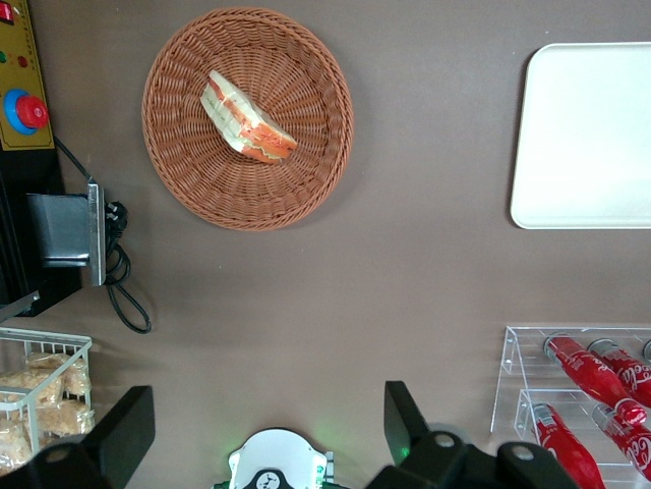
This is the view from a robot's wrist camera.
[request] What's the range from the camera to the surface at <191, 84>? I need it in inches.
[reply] 22.2
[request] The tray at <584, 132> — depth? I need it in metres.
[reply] 0.585
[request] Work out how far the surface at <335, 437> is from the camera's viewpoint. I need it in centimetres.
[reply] 74.5
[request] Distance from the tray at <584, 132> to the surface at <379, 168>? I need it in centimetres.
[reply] 30.8
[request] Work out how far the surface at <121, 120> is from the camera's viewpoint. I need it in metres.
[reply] 0.592
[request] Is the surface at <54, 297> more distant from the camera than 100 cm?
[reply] no
